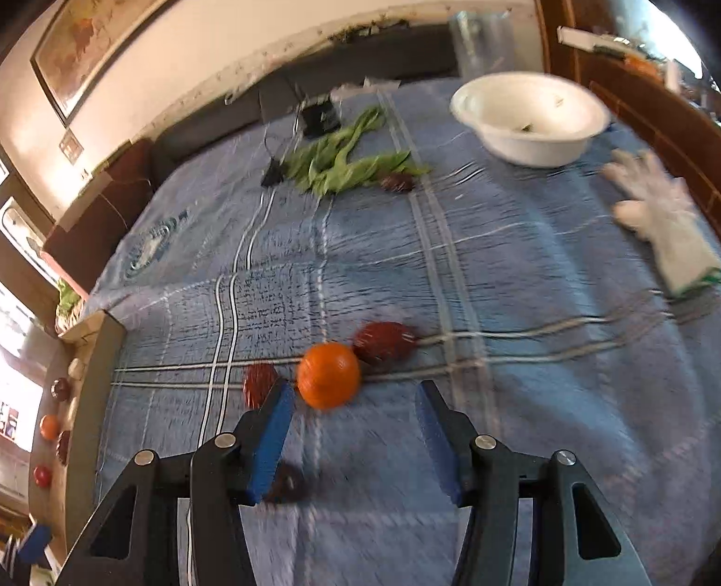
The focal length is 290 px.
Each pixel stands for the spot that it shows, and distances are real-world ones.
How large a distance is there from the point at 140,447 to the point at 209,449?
172mm

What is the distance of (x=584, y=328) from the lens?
11.8 centimetres

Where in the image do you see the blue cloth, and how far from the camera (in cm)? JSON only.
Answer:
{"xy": [521, 269], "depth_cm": 15.0}

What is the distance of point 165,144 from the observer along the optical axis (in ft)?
3.888

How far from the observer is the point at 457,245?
0.175 m

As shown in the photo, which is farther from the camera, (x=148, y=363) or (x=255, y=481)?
(x=148, y=363)

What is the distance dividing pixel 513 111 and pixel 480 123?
9.5cm

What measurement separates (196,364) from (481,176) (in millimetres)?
267

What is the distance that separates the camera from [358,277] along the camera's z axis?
181 mm

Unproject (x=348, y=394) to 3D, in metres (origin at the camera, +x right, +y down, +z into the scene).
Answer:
(-0.006, 0.048, 0.130)

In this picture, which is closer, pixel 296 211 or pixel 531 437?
pixel 531 437

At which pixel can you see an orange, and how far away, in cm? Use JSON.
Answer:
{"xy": [328, 375], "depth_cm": 12.7}

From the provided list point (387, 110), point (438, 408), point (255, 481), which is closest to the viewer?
point (255, 481)

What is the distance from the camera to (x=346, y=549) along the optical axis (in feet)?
0.303

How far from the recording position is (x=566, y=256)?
146 millimetres

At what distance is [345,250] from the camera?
200mm

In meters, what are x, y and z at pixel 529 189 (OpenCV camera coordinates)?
(0.133, -0.083, 0.188)

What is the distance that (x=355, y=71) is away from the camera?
90.3cm

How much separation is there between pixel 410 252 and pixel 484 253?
0.157 feet
